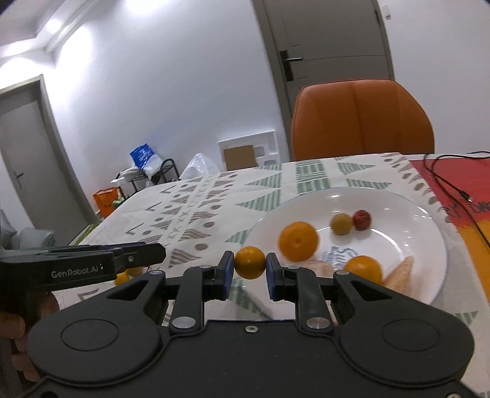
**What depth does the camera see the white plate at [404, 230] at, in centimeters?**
21.3 cm

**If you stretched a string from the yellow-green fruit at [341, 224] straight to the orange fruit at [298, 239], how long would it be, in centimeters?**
6.2 cm

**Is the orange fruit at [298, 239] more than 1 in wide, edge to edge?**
yep

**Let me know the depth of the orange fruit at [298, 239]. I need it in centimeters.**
22.8 cm

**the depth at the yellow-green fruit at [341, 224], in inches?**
9.9 in

